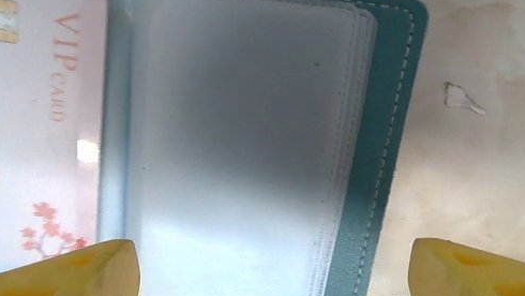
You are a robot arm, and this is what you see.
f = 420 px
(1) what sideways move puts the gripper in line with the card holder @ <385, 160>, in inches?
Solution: About 1.2 in right, I think.
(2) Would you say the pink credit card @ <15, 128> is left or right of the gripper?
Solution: Looks like left.
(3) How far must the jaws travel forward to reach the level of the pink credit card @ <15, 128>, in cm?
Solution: 3.5 cm along the approach axis.
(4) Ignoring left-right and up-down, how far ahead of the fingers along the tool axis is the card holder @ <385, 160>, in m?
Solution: I'd say 0.026 m.
